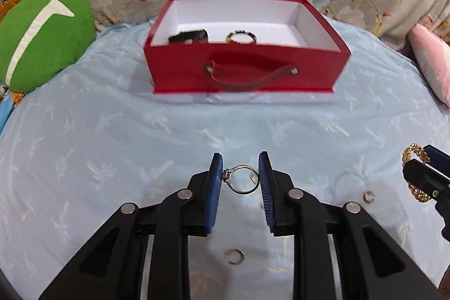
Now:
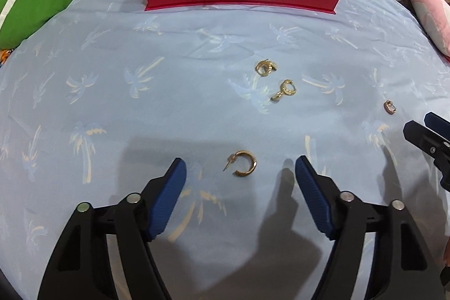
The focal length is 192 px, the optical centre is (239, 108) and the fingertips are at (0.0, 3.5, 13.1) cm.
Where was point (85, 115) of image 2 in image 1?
[110, 205]
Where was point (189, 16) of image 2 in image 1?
[194, 112]
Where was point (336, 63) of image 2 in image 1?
[324, 160]
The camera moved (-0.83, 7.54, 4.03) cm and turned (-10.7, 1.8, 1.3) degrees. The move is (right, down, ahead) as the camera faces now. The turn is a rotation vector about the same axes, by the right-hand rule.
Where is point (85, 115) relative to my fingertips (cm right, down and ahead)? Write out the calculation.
Match in image 1: (110, 205)
Lens distortion: too large to triangulate
Depth ≈ 13.3 cm
Right of the camera ≈ -14.0 cm
Down from the camera ≈ 0.7 cm
Offset = (right, down, depth) − fingertips = (-14.0, 0.7, 13.3) − (0.0, 3.5, 13.1) = (-14.0, -2.8, 0.2) cm
If I closed now, would that point be between the fingertips? no
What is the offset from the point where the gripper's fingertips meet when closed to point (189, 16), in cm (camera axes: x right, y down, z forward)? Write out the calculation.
Match in image 1: (194, 112)
Lens distortion: too large to triangulate
Depth ≈ 22.6 cm
Right of the camera ≈ -6.5 cm
Down from the camera ≈ -12.1 cm
Offset = (right, down, depth) − fingertips = (-6.5, -12.1, 22.6) − (0.0, 3.5, 13.1) = (-6.5, -15.6, 9.5) cm
If I closed now, would that point be between the fingertips? no
